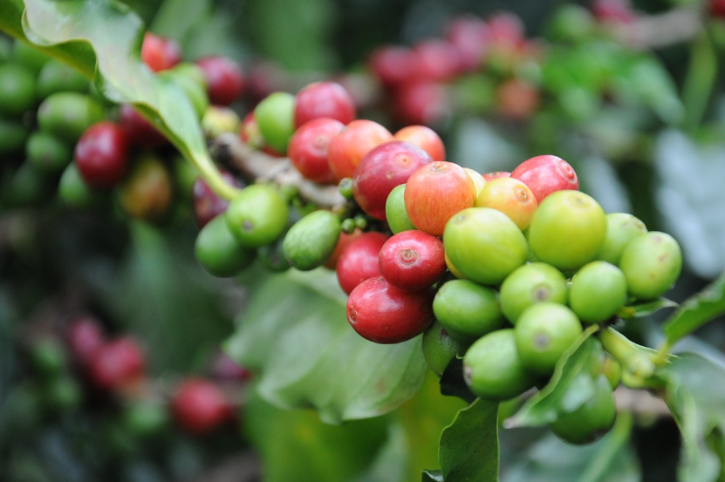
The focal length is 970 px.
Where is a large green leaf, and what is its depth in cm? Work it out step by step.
Location: (321, 355)
Edges: (242, 315), (410, 397)
Size in pixels = √((410 − 242)² + (397 − 315)²) = 187 px
Actual size ≈ 3.9 cm
Depth = focal length × actual size / size in pixels = 970 × 3.9 / 187 = 20.2 cm
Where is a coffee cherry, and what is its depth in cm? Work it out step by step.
Location: (388, 311)
Edges: (347, 307), (433, 315)
Size in pixels = √((433 − 347)² + (315 − 307)²) = 86 px
Actual size ≈ 1.4 cm
Depth = focal length × actual size / size in pixels = 970 × 1.4 / 86 = 15.8 cm
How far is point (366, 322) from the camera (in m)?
0.160
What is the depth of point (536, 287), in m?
0.146
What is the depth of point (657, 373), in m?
0.149
